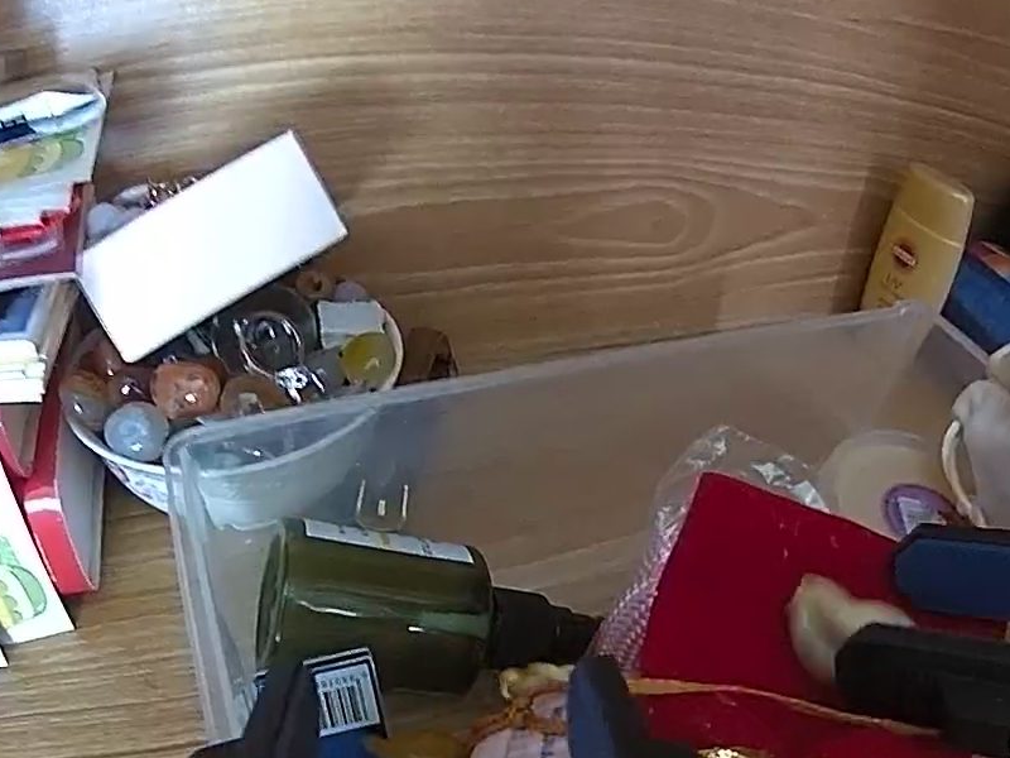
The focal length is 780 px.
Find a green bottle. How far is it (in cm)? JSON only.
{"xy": [422, 604], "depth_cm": 18.1}
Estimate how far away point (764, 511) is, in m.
0.152
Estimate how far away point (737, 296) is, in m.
0.347
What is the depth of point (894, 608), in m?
0.135
